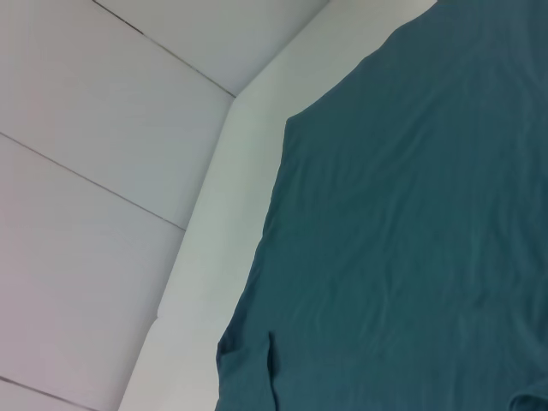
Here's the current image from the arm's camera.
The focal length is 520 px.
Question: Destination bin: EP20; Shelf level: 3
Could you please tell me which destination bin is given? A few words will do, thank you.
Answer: Destination bin EP20

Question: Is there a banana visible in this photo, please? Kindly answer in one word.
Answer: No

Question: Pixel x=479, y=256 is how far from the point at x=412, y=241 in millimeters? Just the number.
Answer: 80

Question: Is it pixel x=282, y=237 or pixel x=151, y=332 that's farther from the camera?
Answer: pixel x=151, y=332

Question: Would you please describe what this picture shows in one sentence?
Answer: A dark teal piece of fabric is spread out on a white surface, with pale tiles with thin dark seams beside it.

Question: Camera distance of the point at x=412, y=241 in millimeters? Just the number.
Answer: 463

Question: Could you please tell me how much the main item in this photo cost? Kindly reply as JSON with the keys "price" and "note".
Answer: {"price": null, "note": "Sorry, the price cannot be told from the photo."}

